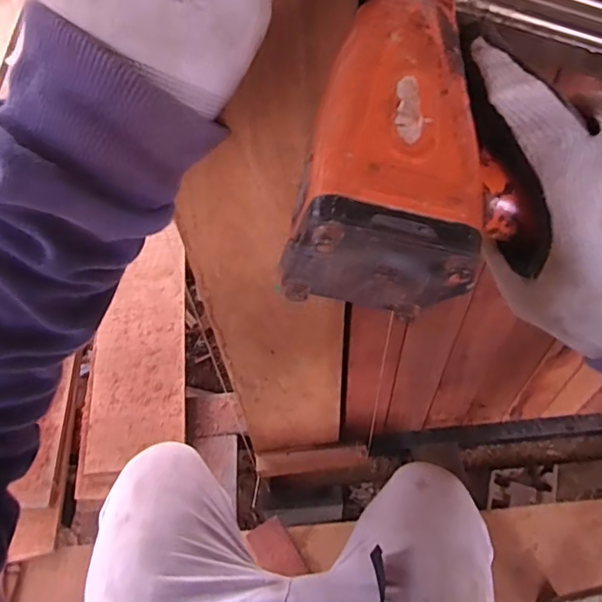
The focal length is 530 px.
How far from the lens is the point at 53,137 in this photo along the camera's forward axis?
0.197 meters

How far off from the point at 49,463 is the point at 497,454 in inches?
34.10

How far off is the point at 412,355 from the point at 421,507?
0.633 ft

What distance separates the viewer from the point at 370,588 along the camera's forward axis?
58.7cm

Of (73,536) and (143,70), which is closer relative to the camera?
(143,70)

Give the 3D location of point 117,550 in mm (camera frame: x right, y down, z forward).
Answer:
(-207, 281, 595)

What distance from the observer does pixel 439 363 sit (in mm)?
692

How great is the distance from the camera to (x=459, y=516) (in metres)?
0.668

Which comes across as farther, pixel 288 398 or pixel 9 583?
pixel 9 583

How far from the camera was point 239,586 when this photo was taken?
0.581 m

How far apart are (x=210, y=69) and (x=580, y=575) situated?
3.184 ft

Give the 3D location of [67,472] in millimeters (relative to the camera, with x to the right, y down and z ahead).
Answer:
(-431, 317, 975)

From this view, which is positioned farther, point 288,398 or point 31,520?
point 31,520

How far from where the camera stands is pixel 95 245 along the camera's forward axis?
220 mm

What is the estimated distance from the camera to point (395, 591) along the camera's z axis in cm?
59.1

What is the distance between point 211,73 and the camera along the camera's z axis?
0.200 metres

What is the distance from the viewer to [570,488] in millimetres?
1581

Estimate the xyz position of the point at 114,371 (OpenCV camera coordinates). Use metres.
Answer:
(-0.379, 0.143, 1.073)

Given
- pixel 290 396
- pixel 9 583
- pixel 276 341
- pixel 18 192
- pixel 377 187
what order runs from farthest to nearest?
pixel 9 583 > pixel 290 396 > pixel 276 341 > pixel 18 192 > pixel 377 187

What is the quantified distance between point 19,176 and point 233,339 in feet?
1.263

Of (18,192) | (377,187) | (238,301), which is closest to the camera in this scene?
(377,187)

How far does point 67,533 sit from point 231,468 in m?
0.300

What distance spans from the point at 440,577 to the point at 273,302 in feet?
1.204
